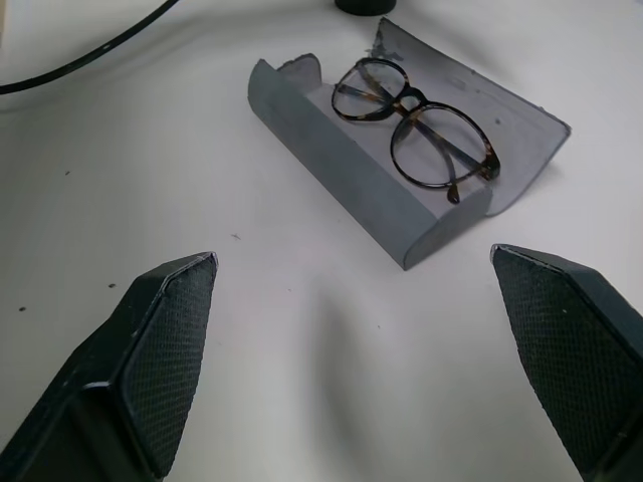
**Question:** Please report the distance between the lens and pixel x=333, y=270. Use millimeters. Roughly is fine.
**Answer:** 202

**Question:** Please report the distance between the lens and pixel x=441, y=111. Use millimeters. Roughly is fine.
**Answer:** 271

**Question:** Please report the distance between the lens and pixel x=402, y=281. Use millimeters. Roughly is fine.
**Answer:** 198

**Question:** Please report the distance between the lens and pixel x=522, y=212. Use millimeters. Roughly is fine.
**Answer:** 226

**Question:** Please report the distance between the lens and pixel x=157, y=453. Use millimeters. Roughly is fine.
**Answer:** 65

